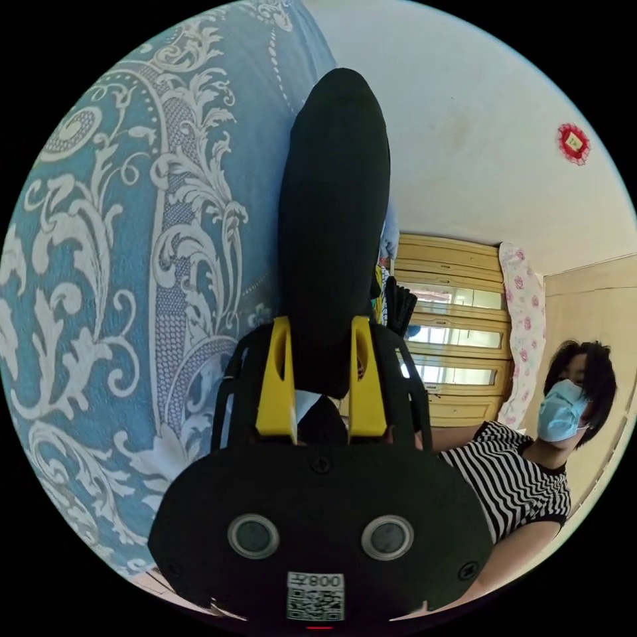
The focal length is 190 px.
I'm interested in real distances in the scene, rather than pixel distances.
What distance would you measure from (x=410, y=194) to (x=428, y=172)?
0.275m

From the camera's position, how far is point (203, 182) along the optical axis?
7.2 centimetres

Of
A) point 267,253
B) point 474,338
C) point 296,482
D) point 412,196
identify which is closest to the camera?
point 296,482

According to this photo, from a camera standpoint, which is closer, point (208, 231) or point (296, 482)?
point (296, 482)

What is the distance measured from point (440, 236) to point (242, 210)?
7.219ft

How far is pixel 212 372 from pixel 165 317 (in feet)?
0.138

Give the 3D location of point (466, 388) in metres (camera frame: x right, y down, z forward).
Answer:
(1.582, 0.711, 1.575)

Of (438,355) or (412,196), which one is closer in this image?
(412,196)

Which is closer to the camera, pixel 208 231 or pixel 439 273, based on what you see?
pixel 208 231

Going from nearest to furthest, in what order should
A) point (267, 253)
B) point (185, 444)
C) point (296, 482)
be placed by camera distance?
point (296, 482) < point (185, 444) < point (267, 253)

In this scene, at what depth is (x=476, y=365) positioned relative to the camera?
1546 mm

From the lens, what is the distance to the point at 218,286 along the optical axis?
9.6 centimetres

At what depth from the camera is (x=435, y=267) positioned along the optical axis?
163.6cm

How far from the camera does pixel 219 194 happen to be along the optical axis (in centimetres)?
8.5

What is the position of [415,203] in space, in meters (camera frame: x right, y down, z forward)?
(0.749, -0.943, 1.180)

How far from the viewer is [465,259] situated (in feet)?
5.006

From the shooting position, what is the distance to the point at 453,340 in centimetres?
165.2

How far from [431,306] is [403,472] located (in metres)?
2.015

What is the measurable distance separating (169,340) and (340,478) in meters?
0.087

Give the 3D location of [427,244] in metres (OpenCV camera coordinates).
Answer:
(1.119, -0.820, 1.665)

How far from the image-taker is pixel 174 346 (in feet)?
0.231

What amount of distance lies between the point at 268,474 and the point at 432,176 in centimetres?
145.0

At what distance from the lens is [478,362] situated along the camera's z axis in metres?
1.540
